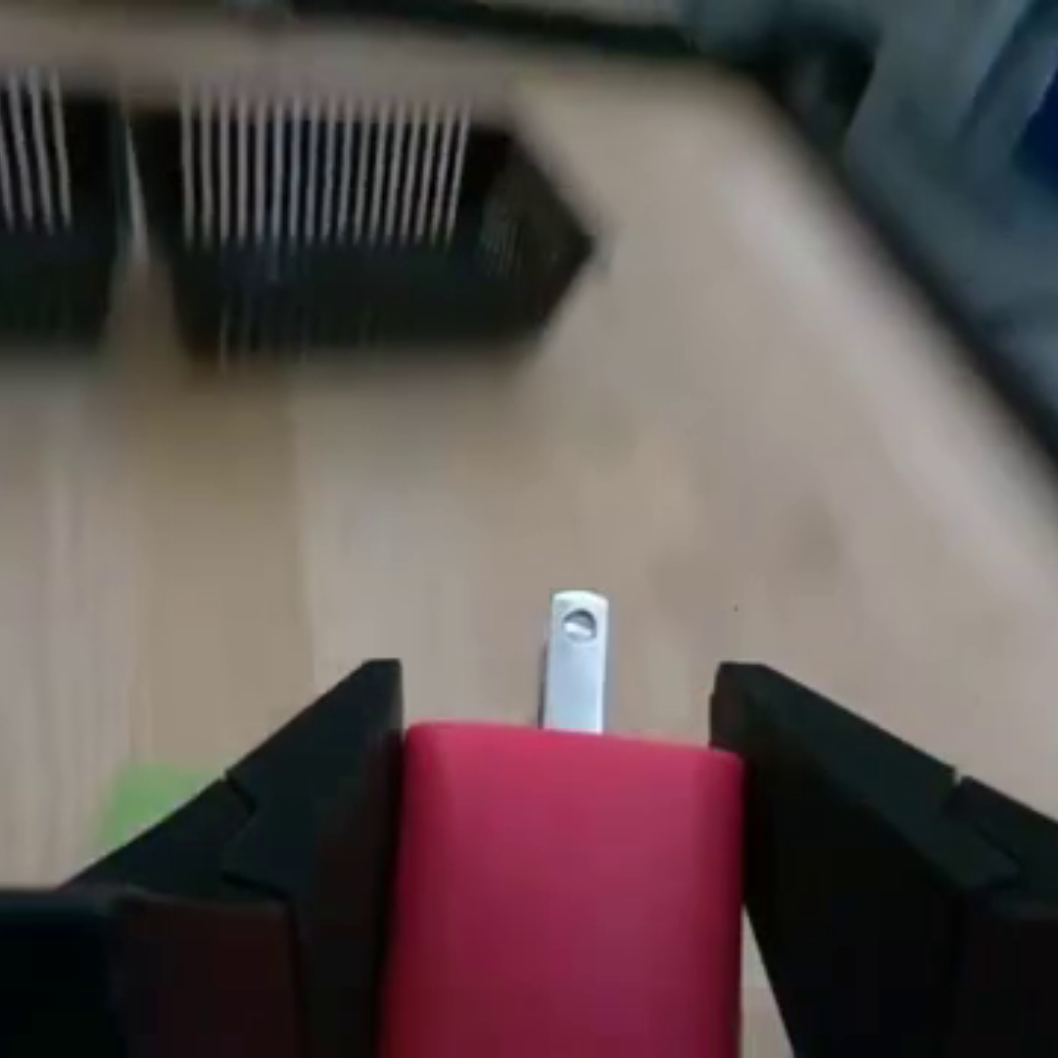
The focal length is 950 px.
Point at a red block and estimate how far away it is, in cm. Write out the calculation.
Position in the image: (565, 853)
Edge pixels: (395, 889), (738, 896)
Apparent size = √((738 − 395)² + (896 − 889)²) = 343 px
Actual size ≈ 2.8 cm
Distance = focal length × actual size ÷ apparent size = 950 × 2.8 ÷ 343 = 7.8 cm
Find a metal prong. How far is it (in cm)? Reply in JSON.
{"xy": [577, 653], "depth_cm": 9.4}
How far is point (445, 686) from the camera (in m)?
0.257
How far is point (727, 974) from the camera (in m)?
0.075
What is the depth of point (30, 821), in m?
0.211
